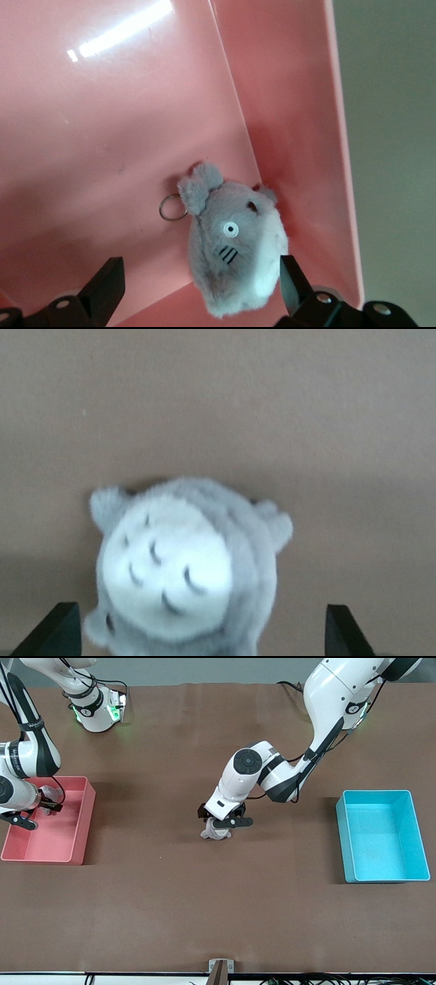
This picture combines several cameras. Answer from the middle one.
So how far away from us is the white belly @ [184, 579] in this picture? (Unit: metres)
approx. 0.165 metres
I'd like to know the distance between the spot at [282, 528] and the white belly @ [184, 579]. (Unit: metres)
approx. 0.086 metres
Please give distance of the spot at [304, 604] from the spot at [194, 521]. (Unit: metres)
approx. 0.126 metres
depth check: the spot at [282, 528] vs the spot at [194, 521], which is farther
the spot at [282, 528]
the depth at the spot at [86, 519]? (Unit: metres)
approx. 0.224 metres
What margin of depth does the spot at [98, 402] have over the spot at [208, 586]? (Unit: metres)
approx. 0.048 metres
